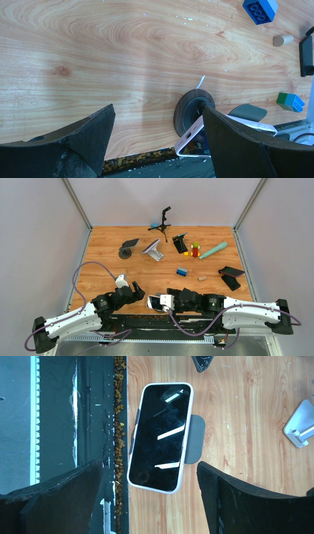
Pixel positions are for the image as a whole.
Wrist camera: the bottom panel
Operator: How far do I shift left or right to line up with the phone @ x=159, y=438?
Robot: Right: 1.1 cm.
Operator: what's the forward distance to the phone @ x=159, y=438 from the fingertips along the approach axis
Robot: 6.2 cm.
